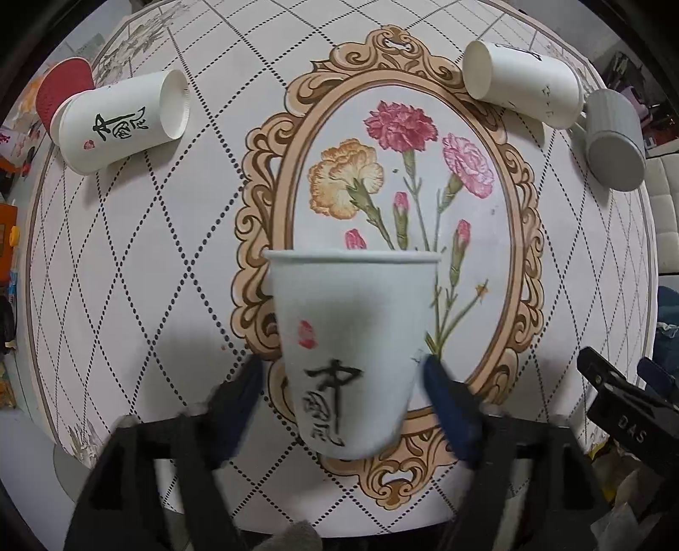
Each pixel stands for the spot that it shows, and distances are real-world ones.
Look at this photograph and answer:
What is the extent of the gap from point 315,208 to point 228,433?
0.122m

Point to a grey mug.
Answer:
(613, 144)

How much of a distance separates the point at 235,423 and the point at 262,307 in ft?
0.253

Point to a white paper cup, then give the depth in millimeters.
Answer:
(352, 339), 81 millimeters

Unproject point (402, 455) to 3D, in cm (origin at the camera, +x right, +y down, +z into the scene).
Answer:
(4.3, 11.6, 14.9)

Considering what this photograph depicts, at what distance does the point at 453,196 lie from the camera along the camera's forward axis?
5.85 inches

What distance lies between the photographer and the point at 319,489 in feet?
0.479

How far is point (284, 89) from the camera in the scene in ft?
0.469

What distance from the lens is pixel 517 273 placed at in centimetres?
15.1

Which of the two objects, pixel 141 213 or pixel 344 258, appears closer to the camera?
pixel 344 258

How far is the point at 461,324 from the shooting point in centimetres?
14.9

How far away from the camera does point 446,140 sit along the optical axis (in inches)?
5.84

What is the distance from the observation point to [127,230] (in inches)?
5.45

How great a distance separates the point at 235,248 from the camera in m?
0.143

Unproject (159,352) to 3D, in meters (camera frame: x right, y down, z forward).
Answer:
(-0.122, 0.044, 0.140)

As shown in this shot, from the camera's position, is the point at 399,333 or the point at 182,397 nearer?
the point at 399,333

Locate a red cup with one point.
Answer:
[60, 91]

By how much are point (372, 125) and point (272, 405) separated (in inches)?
7.48

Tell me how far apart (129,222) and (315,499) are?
9.66 inches
